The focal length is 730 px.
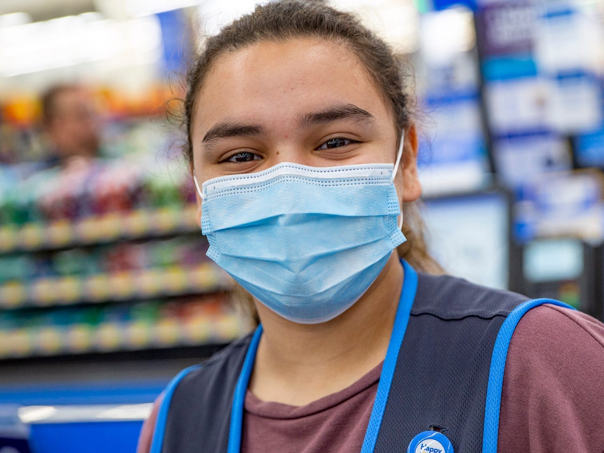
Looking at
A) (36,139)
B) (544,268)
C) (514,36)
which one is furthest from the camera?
(36,139)

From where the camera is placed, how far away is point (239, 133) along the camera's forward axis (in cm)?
126

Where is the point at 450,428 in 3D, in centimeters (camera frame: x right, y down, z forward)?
(22, 29, 106)

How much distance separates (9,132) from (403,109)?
1156 cm

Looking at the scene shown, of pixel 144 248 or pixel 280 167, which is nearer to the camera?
pixel 280 167

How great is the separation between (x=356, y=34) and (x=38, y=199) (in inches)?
163

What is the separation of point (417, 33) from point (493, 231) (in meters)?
3.54

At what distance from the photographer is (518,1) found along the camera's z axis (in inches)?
151

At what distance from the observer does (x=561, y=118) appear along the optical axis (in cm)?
389

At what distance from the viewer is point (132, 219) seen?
4.80m

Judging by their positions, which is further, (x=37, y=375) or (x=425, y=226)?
(x=37, y=375)

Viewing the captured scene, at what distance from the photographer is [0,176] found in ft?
18.2

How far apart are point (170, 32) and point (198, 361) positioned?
7688 mm

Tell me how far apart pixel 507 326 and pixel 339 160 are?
0.41 metres

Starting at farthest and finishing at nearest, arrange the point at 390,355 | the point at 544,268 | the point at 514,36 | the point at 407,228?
1. the point at 514,36
2. the point at 544,268
3. the point at 407,228
4. the point at 390,355

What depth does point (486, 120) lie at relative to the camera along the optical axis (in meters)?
3.93

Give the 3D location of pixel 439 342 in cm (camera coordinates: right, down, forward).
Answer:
(22, 19, 117)

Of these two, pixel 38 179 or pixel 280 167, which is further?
pixel 38 179

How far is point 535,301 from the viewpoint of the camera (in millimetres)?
1114

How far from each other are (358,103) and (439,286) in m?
0.36

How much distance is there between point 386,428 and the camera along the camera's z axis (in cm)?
110

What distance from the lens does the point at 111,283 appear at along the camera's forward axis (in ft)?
16.4

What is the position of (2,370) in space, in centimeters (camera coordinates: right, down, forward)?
(-227, 109, 556)
